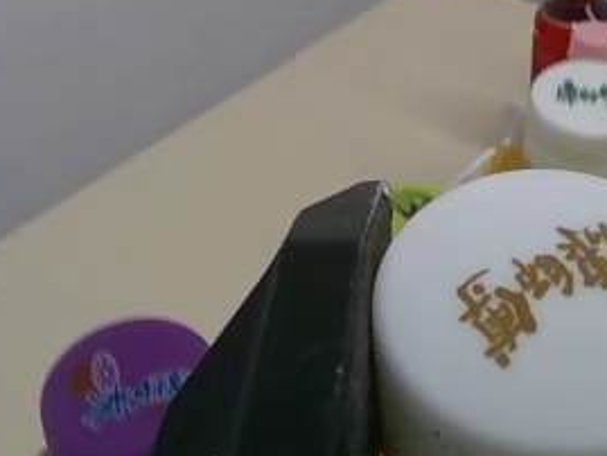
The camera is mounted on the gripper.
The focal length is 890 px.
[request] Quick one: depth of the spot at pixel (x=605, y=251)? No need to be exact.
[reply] About 76 millimetres.
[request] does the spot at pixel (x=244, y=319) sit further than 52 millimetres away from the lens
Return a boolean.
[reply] True
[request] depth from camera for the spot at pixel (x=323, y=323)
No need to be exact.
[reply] Roughly 70 millimetres.
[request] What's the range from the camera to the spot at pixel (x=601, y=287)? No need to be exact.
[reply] 73 millimetres.
